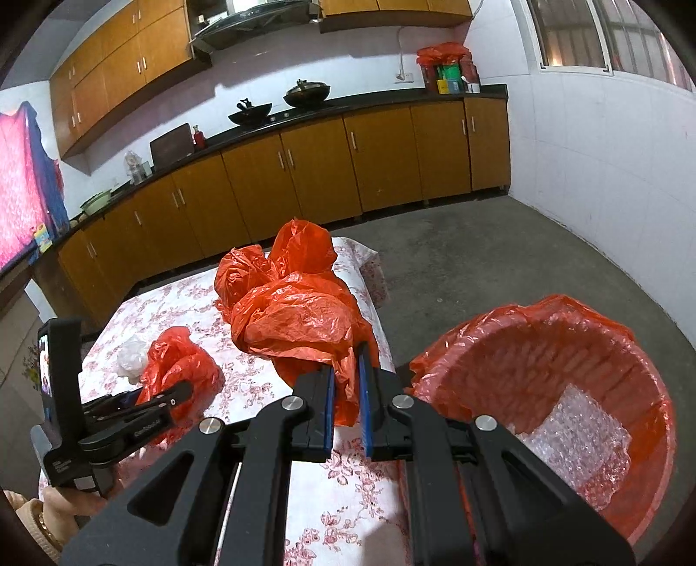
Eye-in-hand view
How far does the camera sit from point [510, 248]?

118.7 centimeters

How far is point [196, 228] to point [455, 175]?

179.0 centimeters

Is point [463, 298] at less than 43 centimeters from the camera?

no

